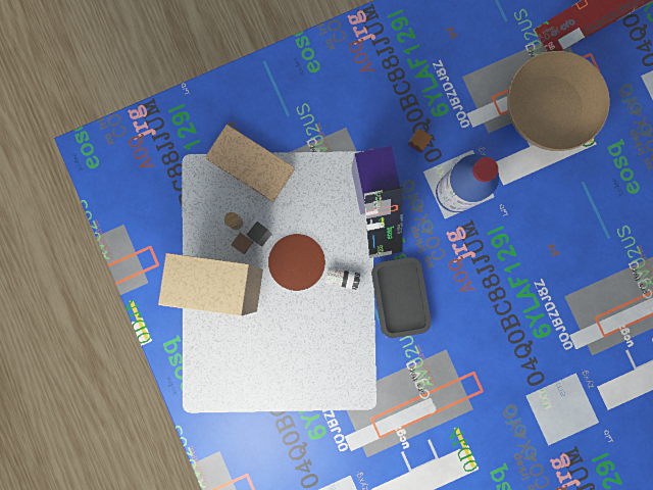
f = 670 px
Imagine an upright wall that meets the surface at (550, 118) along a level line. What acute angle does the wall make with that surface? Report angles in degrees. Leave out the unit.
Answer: 90
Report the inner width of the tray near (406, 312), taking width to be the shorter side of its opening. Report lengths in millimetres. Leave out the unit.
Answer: 61
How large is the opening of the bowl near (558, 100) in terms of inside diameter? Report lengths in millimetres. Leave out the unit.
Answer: 150
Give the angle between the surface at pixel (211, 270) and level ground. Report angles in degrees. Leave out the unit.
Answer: 0
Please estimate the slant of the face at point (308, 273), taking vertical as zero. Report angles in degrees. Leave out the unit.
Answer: 90
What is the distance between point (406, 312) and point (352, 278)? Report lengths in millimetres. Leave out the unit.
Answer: 100
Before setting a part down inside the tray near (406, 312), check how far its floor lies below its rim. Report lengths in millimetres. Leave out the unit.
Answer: 10
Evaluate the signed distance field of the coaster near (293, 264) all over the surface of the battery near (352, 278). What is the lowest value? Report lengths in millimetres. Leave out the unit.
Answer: 5
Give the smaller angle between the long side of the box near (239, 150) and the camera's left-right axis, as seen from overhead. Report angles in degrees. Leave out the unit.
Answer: 33
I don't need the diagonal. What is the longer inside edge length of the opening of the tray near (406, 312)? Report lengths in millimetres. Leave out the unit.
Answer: 101
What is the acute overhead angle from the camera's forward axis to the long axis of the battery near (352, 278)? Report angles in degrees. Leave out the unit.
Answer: 79
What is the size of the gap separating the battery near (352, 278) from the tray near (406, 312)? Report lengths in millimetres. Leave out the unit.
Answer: 18
